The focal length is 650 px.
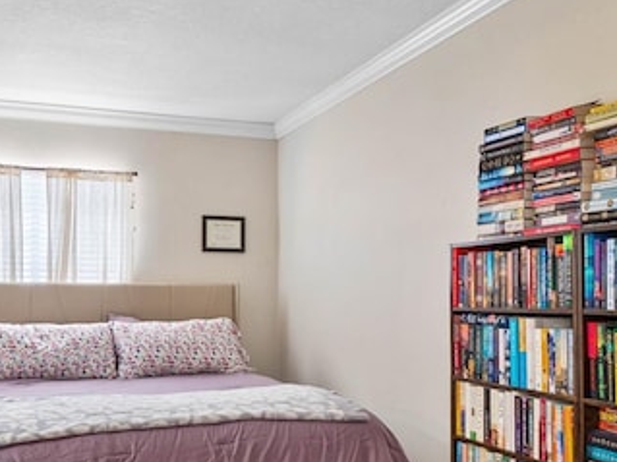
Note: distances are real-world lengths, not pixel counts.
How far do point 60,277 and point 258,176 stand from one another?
1779 millimetres

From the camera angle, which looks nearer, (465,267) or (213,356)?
(465,267)

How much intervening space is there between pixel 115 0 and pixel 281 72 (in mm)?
1338

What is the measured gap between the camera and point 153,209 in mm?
4992

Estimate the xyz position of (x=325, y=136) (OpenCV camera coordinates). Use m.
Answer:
(0.10, -0.64, 4.69)

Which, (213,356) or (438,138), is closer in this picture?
(438,138)

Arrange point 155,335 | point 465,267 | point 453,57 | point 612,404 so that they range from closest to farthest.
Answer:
point 612,404
point 465,267
point 453,57
point 155,335

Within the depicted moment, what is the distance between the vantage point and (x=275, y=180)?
5442 millimetres

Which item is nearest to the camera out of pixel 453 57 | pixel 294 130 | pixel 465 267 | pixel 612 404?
pixel 612 404

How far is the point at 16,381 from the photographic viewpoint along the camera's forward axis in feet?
12.0

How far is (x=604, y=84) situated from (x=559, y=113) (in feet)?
1.05

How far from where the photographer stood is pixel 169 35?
3.52 meters

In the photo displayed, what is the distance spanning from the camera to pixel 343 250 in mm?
4379

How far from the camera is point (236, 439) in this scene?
2.68 m

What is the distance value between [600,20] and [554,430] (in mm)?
1543

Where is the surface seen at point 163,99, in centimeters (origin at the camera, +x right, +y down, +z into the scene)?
(-103, -92, 460)

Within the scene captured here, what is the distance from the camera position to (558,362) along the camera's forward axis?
2.43 m

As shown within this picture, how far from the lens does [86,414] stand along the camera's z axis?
8.58 ft

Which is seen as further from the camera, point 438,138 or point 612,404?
point 438,138

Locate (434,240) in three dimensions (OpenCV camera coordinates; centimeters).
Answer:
(63, 6, 352)

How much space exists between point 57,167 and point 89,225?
49cm

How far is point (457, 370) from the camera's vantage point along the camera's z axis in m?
2.89

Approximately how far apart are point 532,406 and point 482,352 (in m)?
0.32
